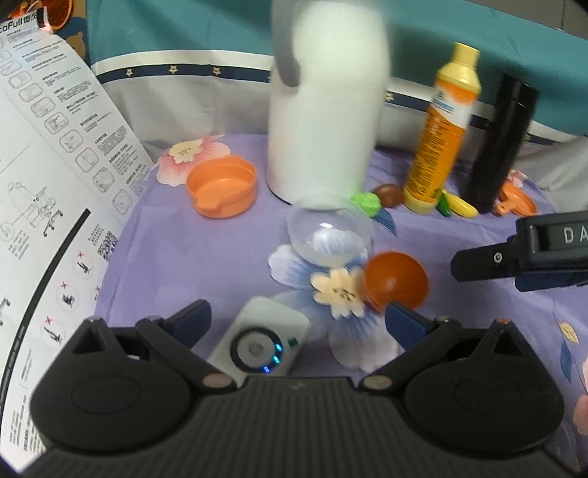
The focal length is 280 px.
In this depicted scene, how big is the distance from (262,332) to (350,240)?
6.23 inches

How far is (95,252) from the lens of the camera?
0.283 metres

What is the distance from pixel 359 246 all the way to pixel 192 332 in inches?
9.42

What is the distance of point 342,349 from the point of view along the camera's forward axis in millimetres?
228

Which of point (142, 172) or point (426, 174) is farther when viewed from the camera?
point (142, 172)

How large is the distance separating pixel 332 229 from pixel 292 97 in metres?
0.162

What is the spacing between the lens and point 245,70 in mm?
363

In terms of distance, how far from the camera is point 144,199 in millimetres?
338

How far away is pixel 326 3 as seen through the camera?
0.643 feet

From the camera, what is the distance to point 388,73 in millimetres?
264

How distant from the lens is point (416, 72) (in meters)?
0.338

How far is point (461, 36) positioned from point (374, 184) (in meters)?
0.275

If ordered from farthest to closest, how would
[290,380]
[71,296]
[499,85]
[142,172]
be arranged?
[142,172], [499,85], [71,296], [290,380]

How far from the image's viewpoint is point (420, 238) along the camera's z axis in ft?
1.088

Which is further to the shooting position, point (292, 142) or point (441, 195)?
point (441, 195)

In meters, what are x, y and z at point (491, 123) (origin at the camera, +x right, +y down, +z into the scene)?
(0.296, -0.168, 0.309)

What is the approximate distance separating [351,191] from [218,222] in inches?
6.89

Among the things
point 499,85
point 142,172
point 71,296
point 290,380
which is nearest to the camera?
point 290,380

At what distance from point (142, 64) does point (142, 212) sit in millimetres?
284

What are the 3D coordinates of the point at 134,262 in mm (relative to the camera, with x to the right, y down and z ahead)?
(-188, 32, 276)

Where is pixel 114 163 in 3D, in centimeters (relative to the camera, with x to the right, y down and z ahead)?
(-29.7, -11.7, 36.5)

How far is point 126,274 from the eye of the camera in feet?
0.870

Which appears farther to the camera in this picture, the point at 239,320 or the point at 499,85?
the point at 499,85
